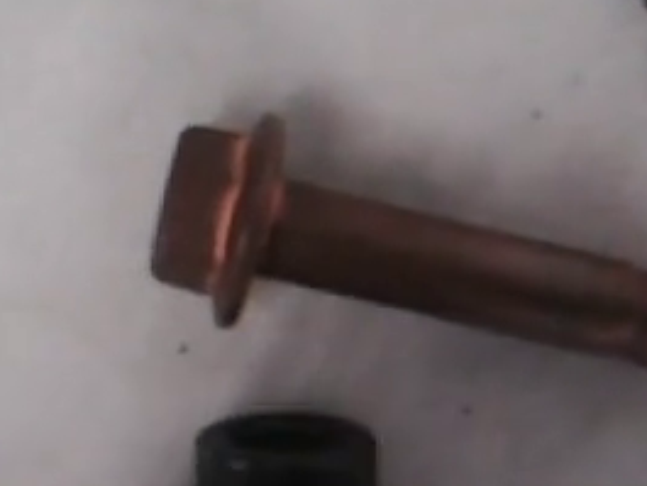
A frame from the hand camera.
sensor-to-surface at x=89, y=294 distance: 124 millimeters
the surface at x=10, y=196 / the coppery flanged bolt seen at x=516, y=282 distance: 52 millimeters
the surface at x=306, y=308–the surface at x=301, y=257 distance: 16 millimeters
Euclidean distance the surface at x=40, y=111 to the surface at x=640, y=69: 60 millimeters
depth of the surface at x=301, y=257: 110 millimeters
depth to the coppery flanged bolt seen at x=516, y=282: 112 millimeters
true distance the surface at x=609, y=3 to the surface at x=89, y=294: 60 millimeters
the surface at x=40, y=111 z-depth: 122 millimeters
